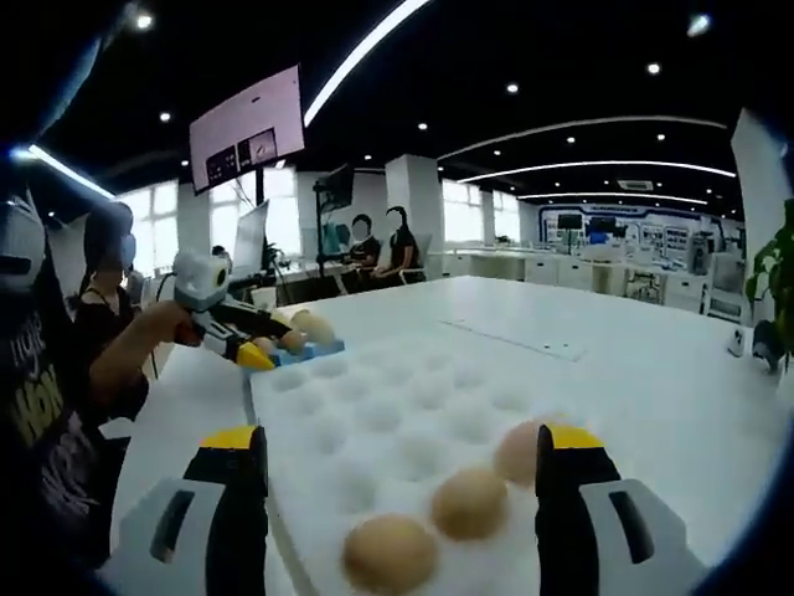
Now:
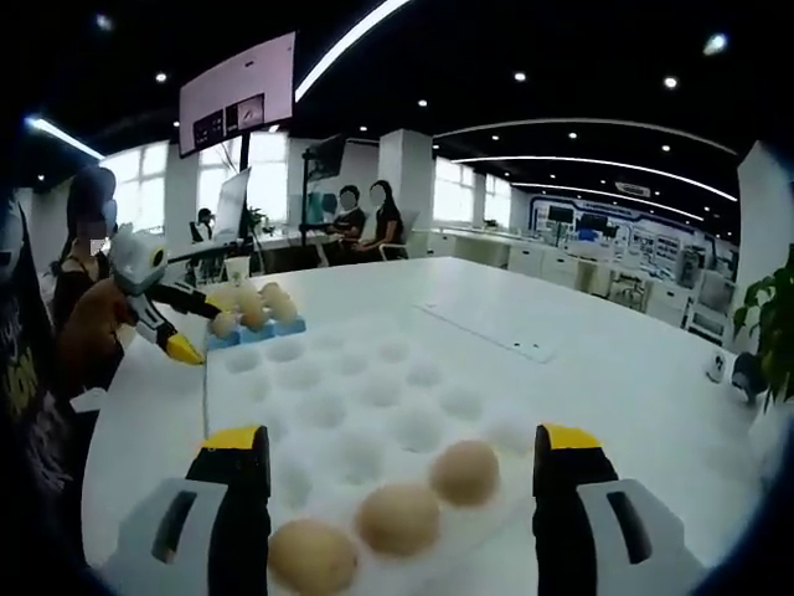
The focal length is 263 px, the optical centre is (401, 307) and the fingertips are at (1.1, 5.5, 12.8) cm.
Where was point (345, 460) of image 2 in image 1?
[406, 460]
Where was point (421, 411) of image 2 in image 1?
[471, 411]
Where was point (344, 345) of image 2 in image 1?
[385, 360]
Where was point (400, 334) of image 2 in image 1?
[435, 347]
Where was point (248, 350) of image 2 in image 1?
[292, 371]
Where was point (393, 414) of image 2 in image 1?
[446, 415]
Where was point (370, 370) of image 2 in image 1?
[416, 379]
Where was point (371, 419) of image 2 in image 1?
[425, 421]
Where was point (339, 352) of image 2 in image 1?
[382, 366]
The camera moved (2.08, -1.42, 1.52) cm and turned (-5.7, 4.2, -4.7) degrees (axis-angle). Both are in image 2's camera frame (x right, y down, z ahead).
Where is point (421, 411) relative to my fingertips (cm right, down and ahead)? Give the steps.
Match in image 1: (471, 411)
Lens distortion: too large to triangulate
Estimated depth ≈ 19.9 cm
Right of the camera ≈ 1.6 cm
Down from the camera ≈ 8.3 cm
Offset = (right, down, depth) - fingertips = (1.6, 8.3, 19.9) - (1.1, 5.5, 12.8) = (0.5, 2.8, 7.1) cm
Between the fingers? no
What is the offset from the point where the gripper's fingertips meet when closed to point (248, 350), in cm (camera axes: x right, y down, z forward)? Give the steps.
Match in image 1: (292, 371)
Lens distortion: too large to triangulate
Estimated depth ≈ 25.9 cm
Right of the camera ≈ -17.3 cm
Down from the camera ≈ 4.9 cm
Offset = (right, down, depth) - fingertips = (-17.3, 4.9, 25.9) - (1.1, 5.5, 12.8) = (-18.4, -0.6, 13.1) cm
Between the fingers? no
